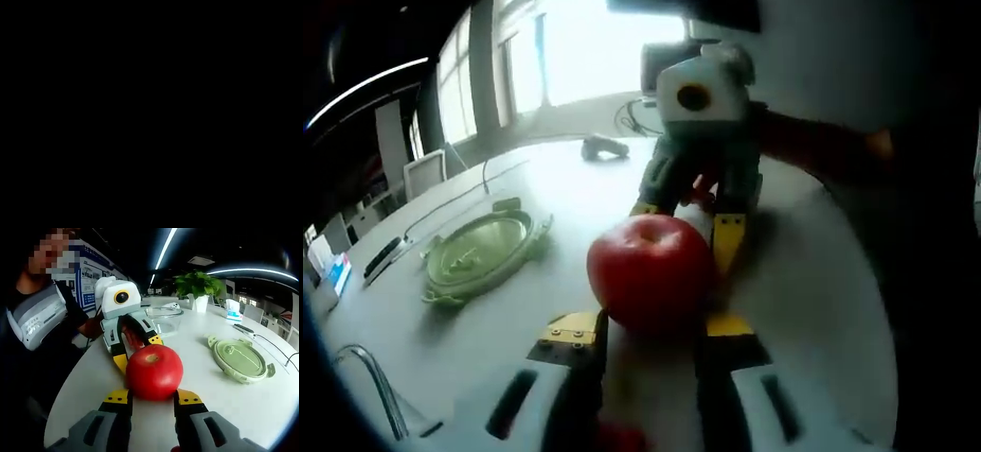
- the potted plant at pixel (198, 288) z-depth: 0.525 meters
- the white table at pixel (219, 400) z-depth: 0.096 meters
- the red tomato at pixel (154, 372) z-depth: 0.090 meters
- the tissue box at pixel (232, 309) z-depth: 0.476 meters
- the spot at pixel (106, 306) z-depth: 0.151 meters
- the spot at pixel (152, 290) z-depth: 5.645 meters
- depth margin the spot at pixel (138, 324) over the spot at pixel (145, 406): 0.079 meters
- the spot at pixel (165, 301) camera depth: 1.167 meters
